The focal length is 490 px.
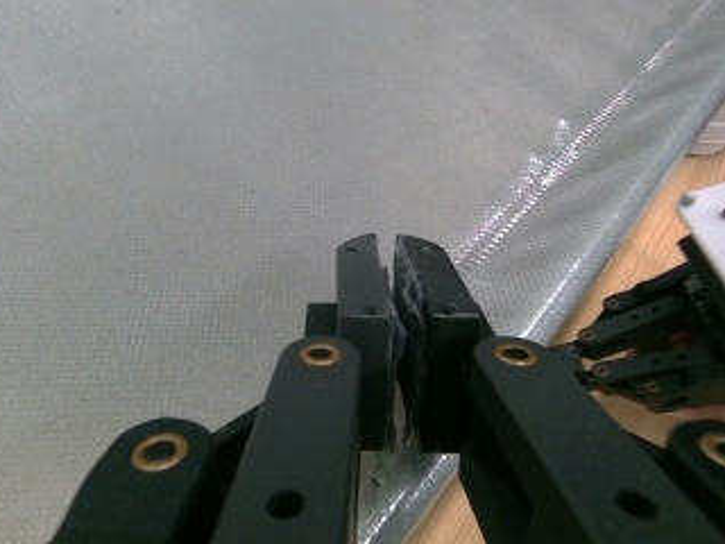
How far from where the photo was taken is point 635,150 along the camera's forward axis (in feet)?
0.485

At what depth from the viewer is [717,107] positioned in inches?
6.37

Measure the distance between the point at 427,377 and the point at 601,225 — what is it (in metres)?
0.077

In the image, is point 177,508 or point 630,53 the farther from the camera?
point 630,53

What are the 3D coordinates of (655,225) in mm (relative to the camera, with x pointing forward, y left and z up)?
(407, -236, 38)

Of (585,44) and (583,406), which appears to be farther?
(585,44)

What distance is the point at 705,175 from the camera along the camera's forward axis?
0.448m

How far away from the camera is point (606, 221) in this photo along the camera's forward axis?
0.430ft

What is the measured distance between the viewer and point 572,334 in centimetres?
33.9

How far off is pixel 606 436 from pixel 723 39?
0.192 meters

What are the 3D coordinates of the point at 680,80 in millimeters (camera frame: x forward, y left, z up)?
(169, -106, 64)

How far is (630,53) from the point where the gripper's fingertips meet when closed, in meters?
0.142

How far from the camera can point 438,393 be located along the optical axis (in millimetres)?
83

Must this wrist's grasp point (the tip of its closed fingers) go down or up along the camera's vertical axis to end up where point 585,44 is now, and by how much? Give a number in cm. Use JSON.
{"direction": "up", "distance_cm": 8.4}

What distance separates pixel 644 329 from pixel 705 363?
0.032m

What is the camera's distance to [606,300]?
0.882 ft

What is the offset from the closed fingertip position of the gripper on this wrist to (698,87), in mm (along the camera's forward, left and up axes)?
(52, -105, 62)

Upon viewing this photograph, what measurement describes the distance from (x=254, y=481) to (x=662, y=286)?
25.7 centimetres

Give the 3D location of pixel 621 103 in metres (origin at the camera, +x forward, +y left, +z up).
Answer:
(0.168, -0.087, 0.057)

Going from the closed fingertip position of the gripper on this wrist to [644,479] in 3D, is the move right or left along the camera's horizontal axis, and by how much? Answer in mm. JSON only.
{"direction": "right", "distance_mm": 25}

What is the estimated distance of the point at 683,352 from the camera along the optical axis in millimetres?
233

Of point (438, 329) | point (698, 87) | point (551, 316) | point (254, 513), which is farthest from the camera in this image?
point (698, 87)

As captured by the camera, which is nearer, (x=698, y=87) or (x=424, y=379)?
(x=424, y=379)

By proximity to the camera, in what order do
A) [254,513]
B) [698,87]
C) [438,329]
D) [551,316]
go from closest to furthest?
[254,513] → [438,329] → [551,316] → [698,87]

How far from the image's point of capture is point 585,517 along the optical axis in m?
0.048

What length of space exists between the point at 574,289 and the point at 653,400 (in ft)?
0.495
